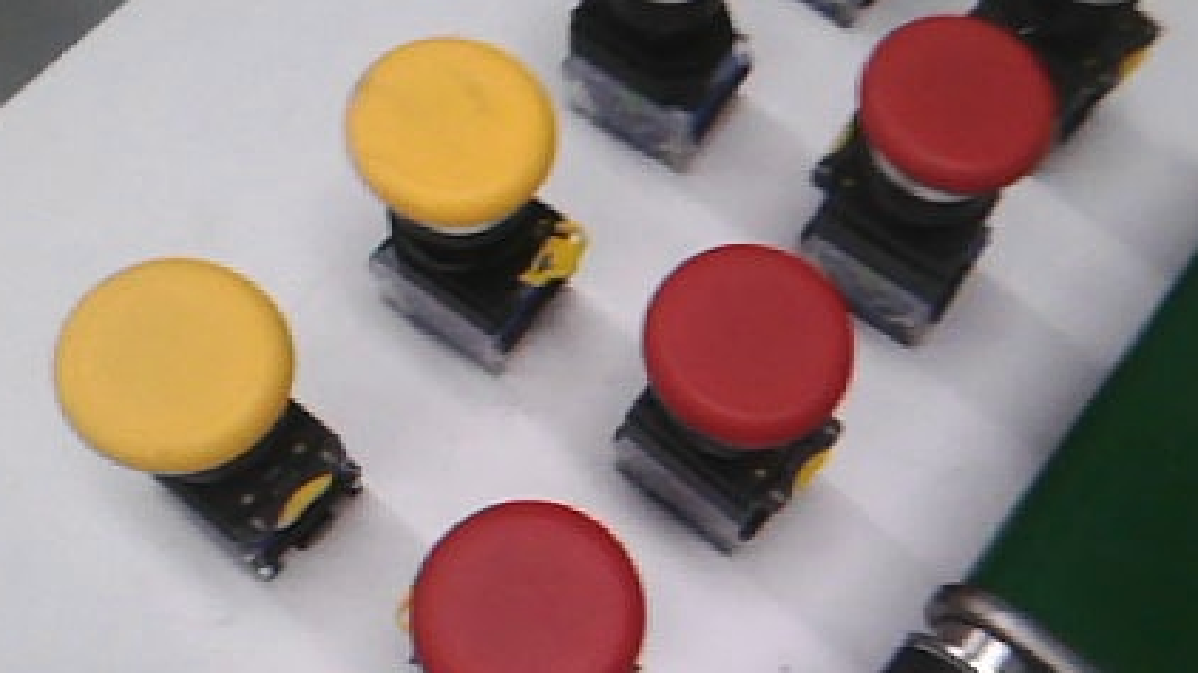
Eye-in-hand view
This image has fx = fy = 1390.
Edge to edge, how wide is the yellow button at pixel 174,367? 3.8 centimeters
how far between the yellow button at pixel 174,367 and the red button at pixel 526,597 7.0 centimeters
